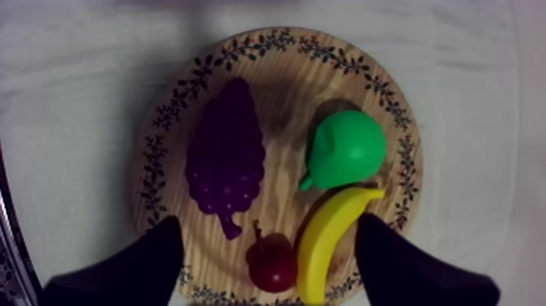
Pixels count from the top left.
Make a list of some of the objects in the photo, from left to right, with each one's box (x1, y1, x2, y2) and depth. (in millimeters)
- round wooden board: [131, 28, 422, 304], 284 mm
- purple toy grapes: [186, 78, 265, 240], 236 mm
- red toy cherry: [246, 221, 297, 293], 278 mm
- yellow toy banana: [297, 187, 384, 304], 286 mm
- green toy pear: [300, 111, 386, 190], 255 mm

